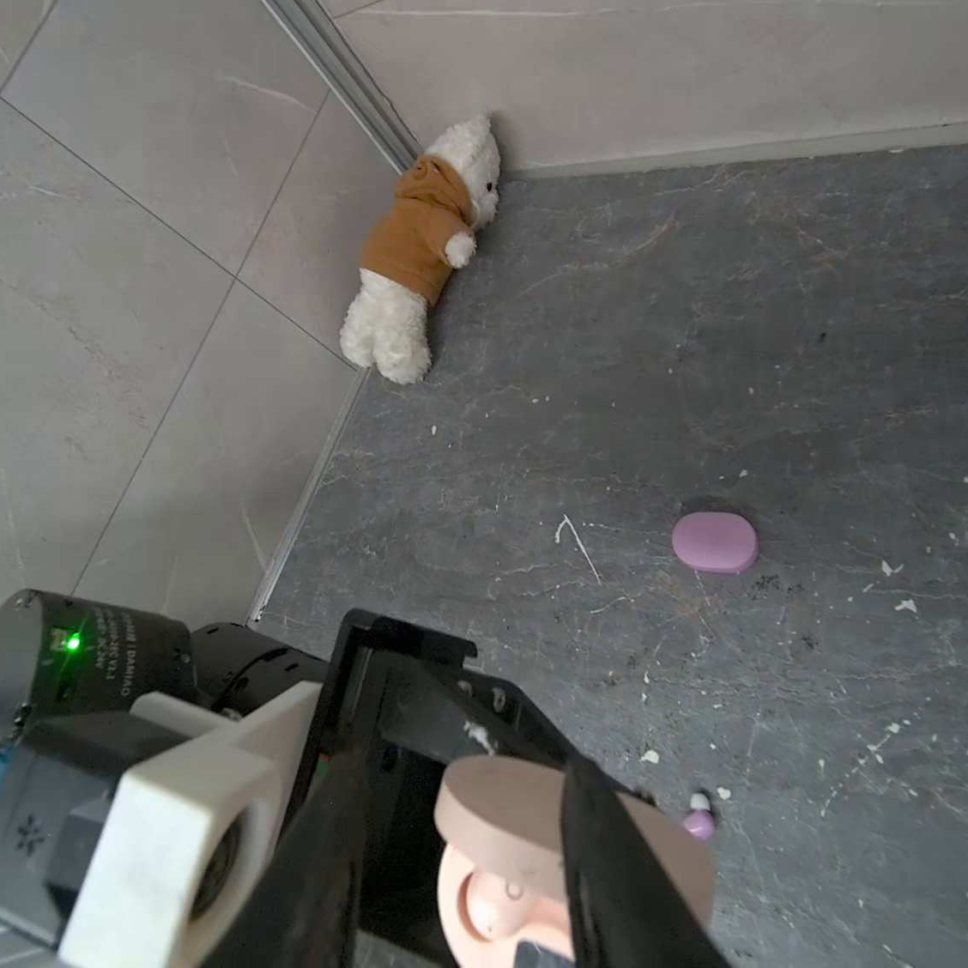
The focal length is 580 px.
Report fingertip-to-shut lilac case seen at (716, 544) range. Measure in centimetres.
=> Approximately 38.4 centimeters
